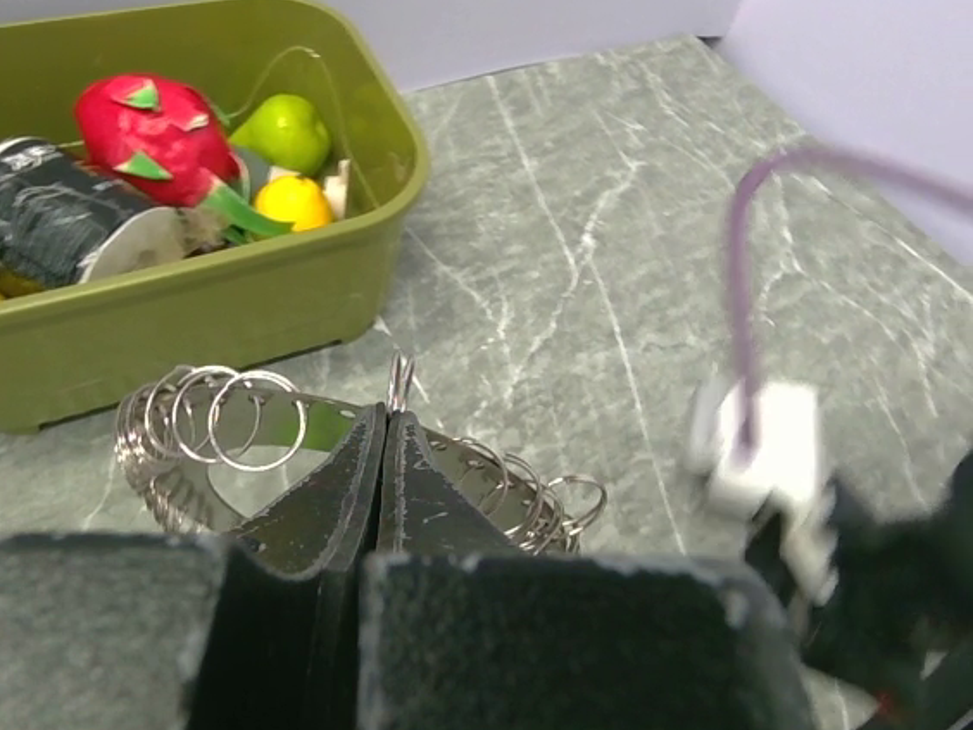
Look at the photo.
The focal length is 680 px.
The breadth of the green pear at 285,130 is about 7.3 centimeters.
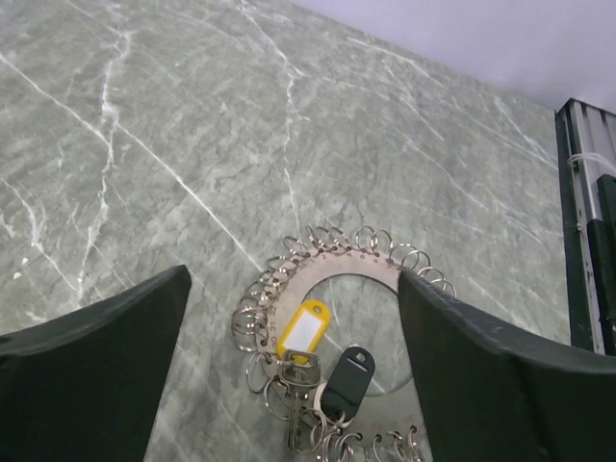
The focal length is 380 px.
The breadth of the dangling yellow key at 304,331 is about 2.3 centimeters.
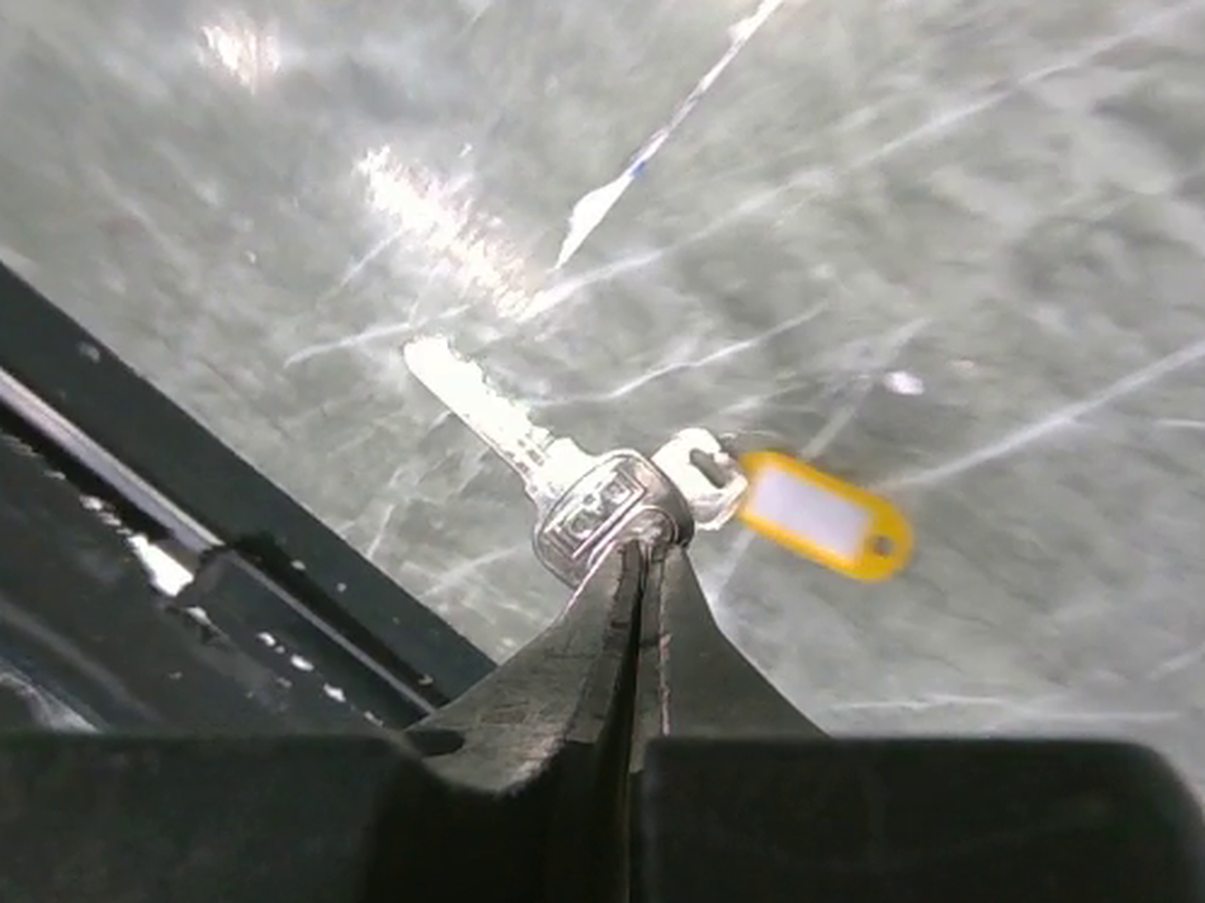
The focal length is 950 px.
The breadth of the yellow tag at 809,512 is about 2.1 centimeters.
